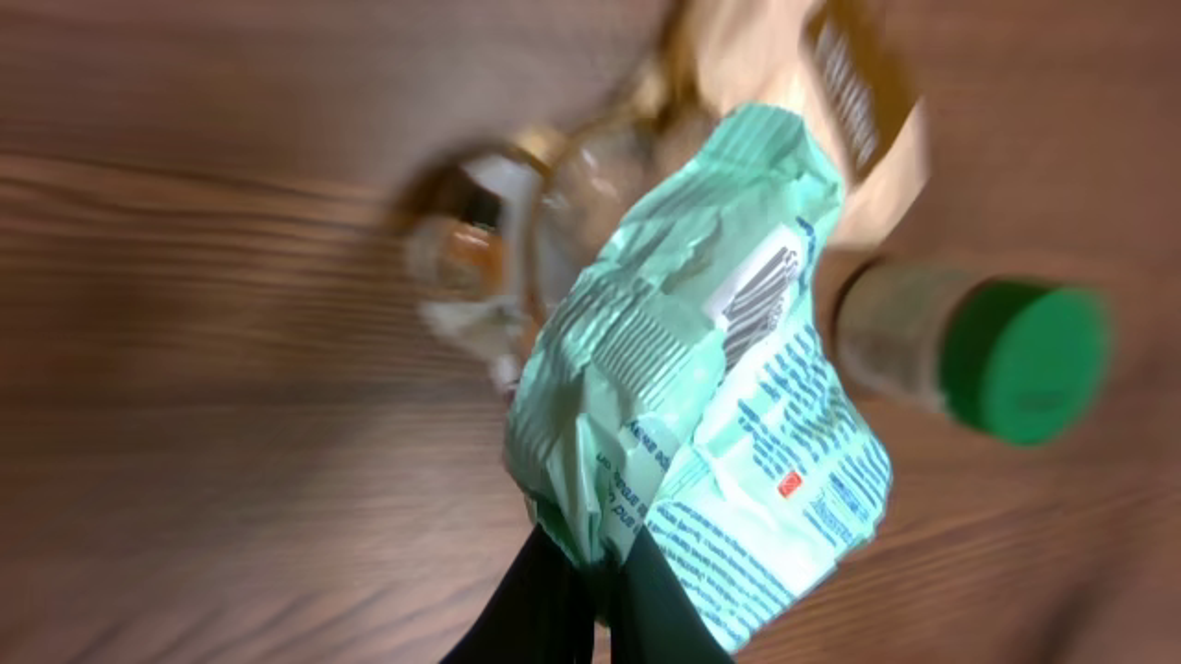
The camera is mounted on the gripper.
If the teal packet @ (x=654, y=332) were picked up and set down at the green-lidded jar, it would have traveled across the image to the right.
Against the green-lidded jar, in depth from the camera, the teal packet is closer.
